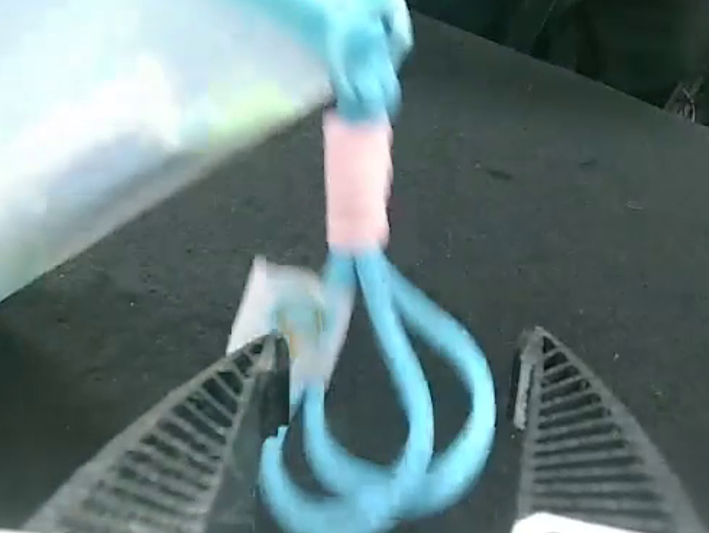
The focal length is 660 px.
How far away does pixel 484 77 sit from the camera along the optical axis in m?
0.389

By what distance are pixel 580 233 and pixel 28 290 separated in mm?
248

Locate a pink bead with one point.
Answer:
(355, 191)

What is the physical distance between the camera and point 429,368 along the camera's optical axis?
26.2cm

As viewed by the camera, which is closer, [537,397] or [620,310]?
[537,397]

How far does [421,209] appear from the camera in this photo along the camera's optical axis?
0.316m

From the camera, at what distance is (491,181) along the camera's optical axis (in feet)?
1.096

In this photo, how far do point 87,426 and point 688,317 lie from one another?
0.251 metres

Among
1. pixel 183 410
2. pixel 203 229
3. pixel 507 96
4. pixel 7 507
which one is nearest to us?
pixel 183 410

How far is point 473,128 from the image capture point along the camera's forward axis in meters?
0.359

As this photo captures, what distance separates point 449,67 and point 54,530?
0.356 metres

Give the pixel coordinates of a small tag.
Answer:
[282, 316]

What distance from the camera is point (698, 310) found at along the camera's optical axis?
0.299 metres

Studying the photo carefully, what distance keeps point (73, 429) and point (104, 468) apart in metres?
0.152

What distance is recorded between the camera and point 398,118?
0.356 metres

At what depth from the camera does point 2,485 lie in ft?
0.709

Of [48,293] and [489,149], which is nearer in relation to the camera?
[48,293]

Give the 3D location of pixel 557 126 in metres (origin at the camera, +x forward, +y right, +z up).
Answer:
(0.368, 0.114, 0.078)

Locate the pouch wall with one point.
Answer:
(74, 113)

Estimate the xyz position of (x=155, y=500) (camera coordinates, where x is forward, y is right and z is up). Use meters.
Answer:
(0.091, -0.027, -0.032)
